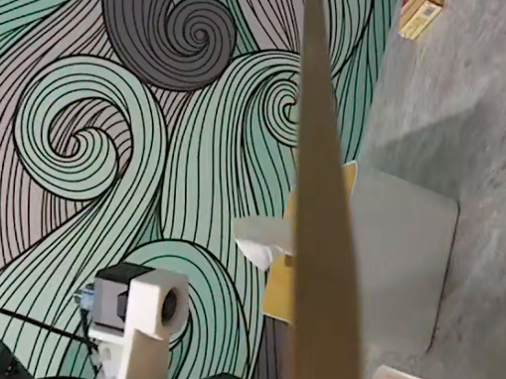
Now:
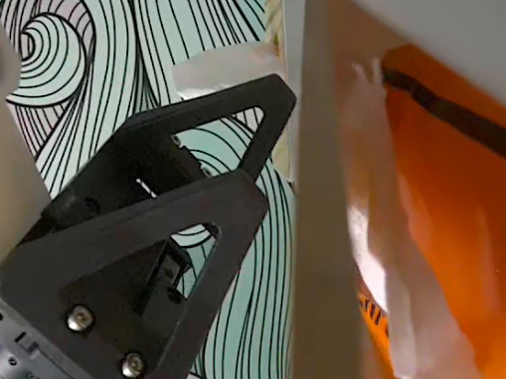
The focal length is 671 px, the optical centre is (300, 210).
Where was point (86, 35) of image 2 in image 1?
[124, 156]
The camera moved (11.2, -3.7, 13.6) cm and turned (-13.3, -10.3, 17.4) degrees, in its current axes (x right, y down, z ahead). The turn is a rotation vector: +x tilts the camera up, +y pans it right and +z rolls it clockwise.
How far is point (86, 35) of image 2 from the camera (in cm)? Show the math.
In image 1: (124, 156)
Lens distortion: small, but non-square pixels can throw off triangulation
Estimated depth ≈ 70.5 cm
